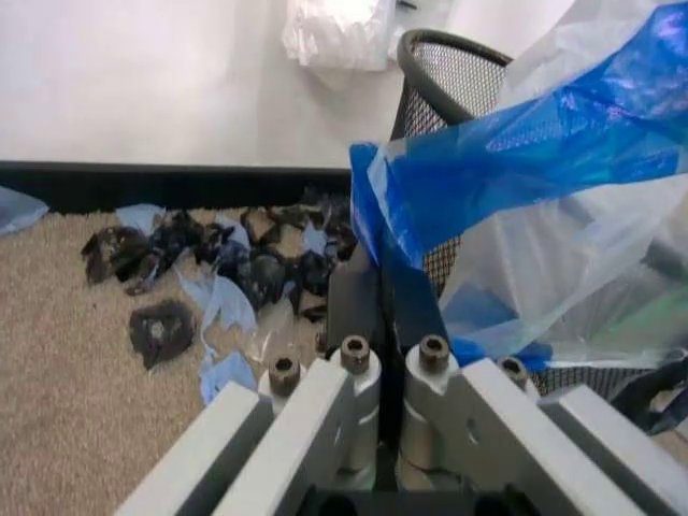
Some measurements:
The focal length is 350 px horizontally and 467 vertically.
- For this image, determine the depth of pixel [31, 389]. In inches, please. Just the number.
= 11.2
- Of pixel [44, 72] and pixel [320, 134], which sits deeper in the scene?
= pixel [320, 134]
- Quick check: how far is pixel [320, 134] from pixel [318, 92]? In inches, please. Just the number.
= 1.9
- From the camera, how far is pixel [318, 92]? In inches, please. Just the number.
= 18.3
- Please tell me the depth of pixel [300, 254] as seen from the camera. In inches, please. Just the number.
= 18.5
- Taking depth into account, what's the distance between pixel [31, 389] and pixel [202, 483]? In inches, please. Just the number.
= 13.1
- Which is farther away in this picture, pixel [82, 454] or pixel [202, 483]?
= pixel [82, 454]
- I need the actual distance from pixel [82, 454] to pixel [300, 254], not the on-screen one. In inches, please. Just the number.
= 10.9
